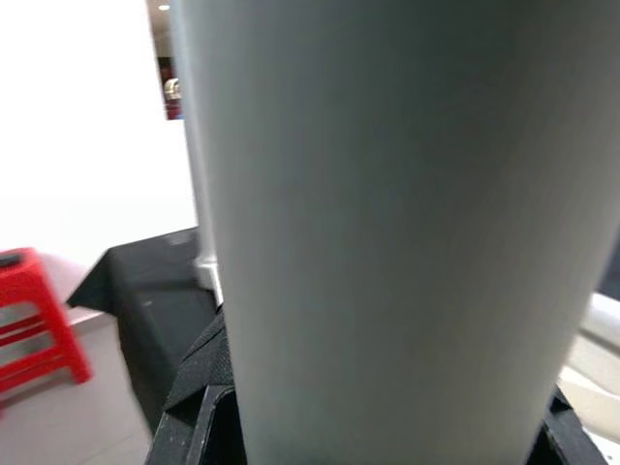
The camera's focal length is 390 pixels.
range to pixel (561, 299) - 1.9 inches
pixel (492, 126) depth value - 1.5 inches
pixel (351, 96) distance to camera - 1.5 inches
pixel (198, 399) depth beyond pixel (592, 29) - 1.1 inches
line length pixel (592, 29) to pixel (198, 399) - 2.8 inches
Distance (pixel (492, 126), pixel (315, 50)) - 0.8 inches
